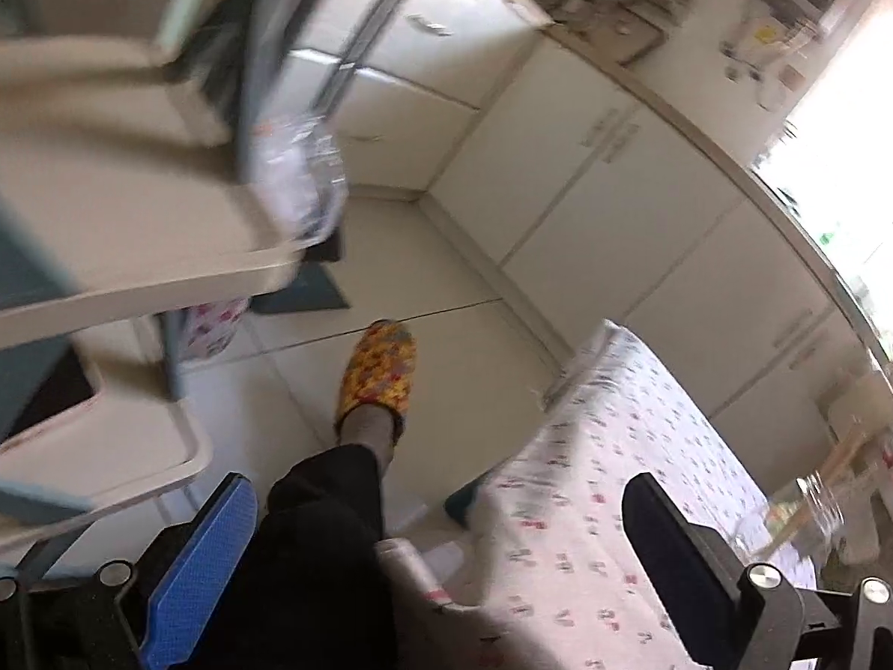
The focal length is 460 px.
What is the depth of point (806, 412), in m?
0.92
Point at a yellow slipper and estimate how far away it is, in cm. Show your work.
Position in the image: (379, 373)
Edges: (344, 373), (411, 385)
Span in the image = √((411 - 344)² + (385 - 373)²) = 68 px
Real span ≈ 10.9 cm
Distance = focal length × real span / span in the image = 460 × 10.9 / 68 = 73.7 cm
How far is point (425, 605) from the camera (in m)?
0.19
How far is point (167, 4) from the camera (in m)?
0.25
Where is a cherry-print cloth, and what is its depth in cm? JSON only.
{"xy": [550, 661], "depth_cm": 17.6}
